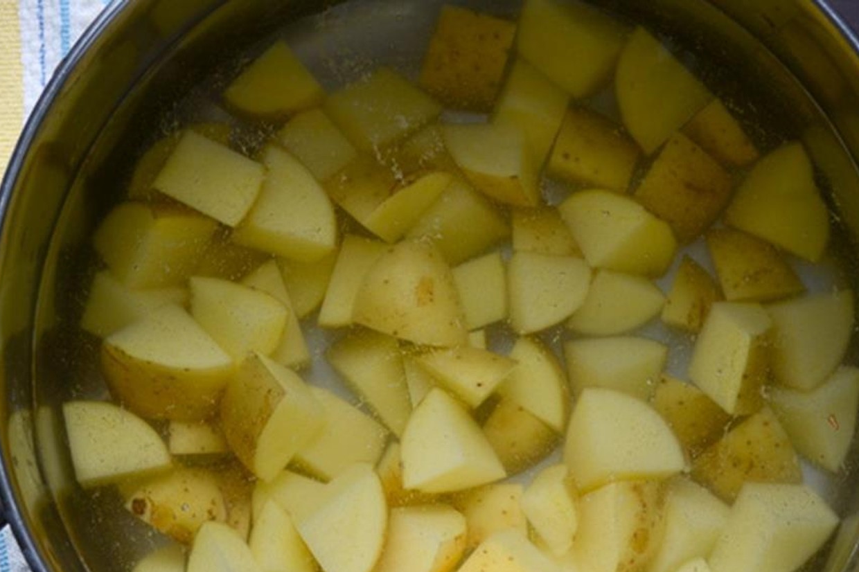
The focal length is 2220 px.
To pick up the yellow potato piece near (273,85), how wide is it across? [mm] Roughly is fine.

Roughly 30 millimeters.

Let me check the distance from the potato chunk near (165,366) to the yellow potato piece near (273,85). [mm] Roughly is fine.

Roughly 98 millimeters.

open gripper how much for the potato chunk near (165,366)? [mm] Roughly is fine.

Roughly 39 millimeters.

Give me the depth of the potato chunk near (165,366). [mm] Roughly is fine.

Roughly 673 millimeters.

